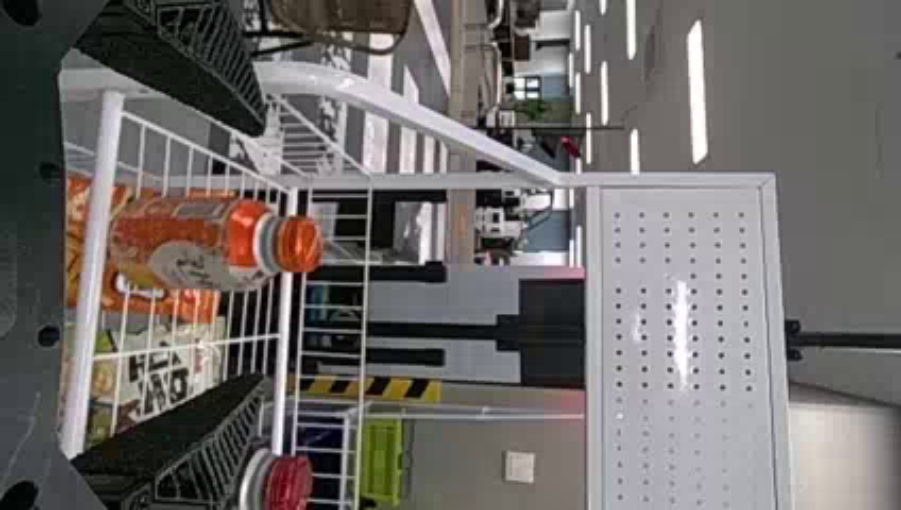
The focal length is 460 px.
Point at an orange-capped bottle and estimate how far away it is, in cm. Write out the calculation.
Location: (211, 241)
Opposite edges: (109, 244), (321, 244)
Span in pixels = 321 − 109 = 212 px
True span ≈ 13.6 cm
Depth = focal length × true span ÷ span in pixels = 460 × 13.6 ÷ 212 = 29.5 cm
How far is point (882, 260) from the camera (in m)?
1.971
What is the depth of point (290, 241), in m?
0.295
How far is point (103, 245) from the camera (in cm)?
29.5
